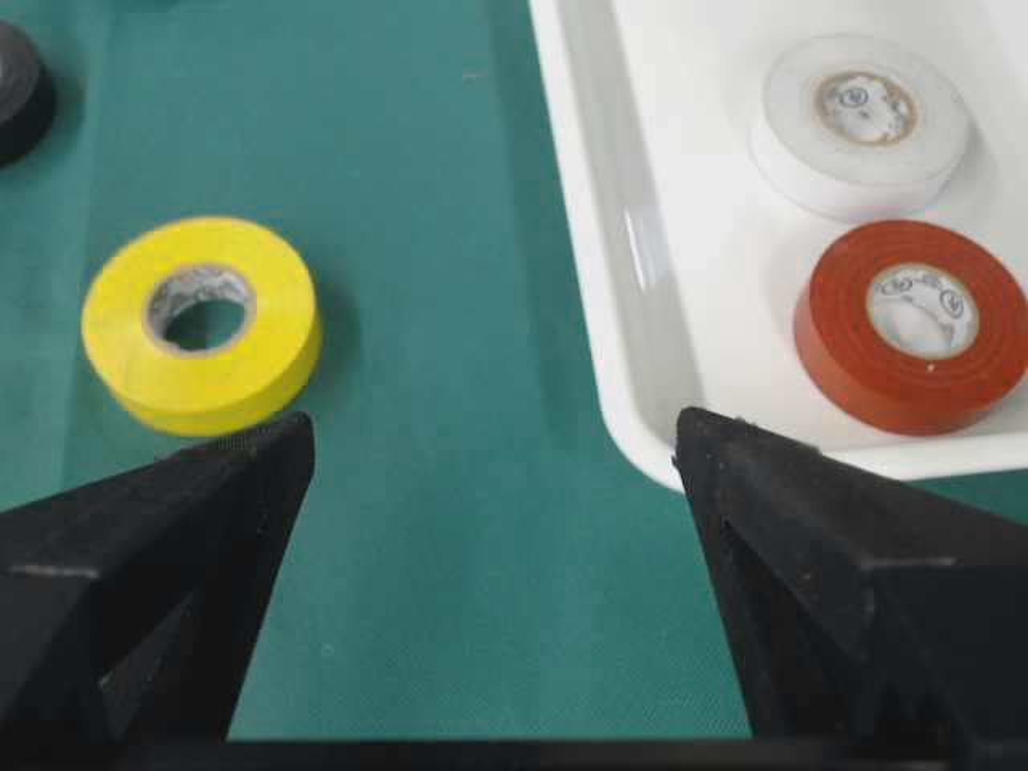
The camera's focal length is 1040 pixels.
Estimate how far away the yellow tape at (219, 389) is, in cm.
31.5
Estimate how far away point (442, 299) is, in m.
0.357
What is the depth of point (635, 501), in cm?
32.5
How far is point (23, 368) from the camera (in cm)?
34.0
